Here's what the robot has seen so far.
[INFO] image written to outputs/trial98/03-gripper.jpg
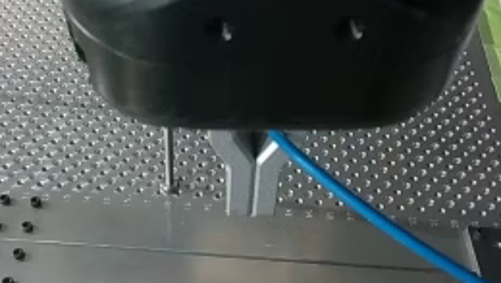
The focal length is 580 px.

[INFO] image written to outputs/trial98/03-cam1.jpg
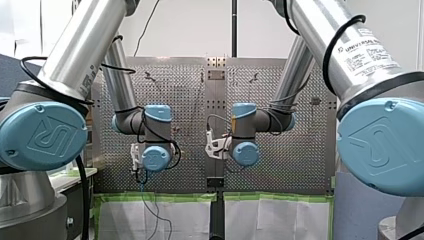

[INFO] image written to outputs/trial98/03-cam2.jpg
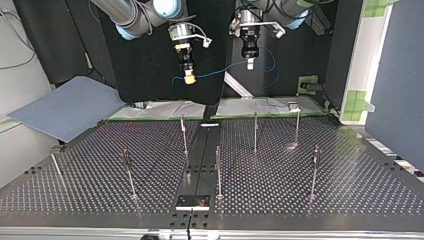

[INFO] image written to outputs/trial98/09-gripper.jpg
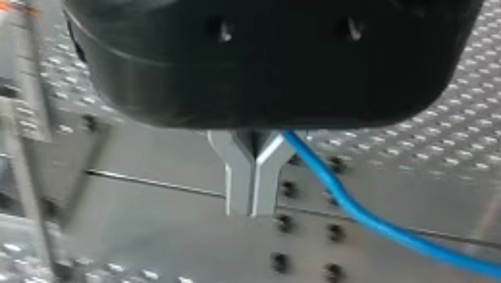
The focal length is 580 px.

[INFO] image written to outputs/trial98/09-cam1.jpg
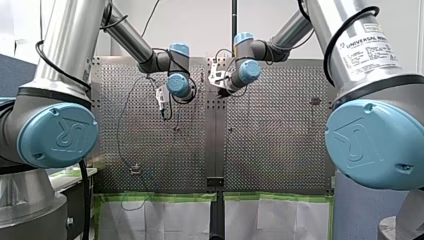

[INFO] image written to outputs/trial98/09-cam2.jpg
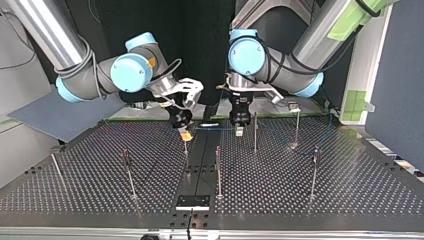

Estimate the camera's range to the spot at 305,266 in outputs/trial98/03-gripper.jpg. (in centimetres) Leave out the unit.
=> 53.5
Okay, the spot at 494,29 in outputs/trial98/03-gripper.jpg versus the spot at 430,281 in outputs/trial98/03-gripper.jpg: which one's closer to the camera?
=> spot at 430,281 in outputs/trial98/03-gripper.jpg
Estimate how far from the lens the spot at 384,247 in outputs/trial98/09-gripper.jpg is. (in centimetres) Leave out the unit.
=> 35.4
